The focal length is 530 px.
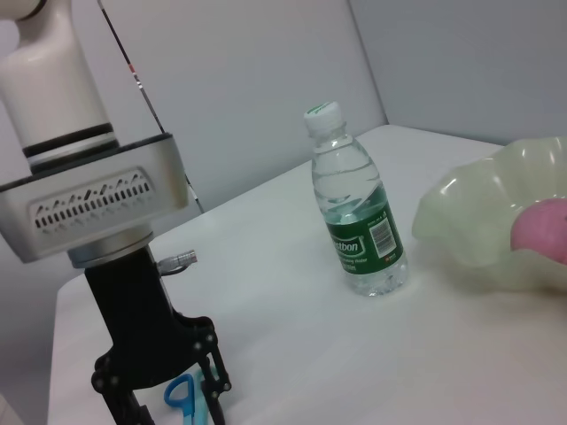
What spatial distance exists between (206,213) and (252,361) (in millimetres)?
421

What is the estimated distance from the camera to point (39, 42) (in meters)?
0.319

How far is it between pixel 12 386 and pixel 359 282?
64.8 centimetres

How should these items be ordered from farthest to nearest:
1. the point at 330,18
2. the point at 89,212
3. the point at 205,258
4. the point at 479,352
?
the point at 330,18 → the point at 205,258 → the point at 479,352 → the point at 89,212

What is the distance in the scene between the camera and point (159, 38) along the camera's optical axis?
2.645 ft

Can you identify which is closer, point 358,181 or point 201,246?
point 358,181

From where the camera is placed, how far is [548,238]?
0.395m

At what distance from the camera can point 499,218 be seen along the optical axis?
51.6cm

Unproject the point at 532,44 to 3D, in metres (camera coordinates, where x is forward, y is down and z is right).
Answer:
(0.574, -0.179, 0.258)

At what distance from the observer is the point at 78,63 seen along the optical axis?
33.2 centimetres

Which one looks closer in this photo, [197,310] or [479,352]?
[479,352]

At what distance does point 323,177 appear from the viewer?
457mm

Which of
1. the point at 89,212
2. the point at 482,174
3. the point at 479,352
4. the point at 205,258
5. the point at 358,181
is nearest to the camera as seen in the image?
the point at 89,212

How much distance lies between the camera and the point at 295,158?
36.25 inches

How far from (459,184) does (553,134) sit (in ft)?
0.548

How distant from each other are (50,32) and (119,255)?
139 mm

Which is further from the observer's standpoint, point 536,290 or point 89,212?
point 536,290

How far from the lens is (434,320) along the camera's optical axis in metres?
0.437

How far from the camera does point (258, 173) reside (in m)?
0.915

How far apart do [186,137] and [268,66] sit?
0.174 meters

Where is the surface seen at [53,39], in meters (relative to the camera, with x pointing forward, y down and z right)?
(0.322, -0.104, -0.140)

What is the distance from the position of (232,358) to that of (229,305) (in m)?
0.094

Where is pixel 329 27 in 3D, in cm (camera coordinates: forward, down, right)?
(85.9, -29.7, 6.3)
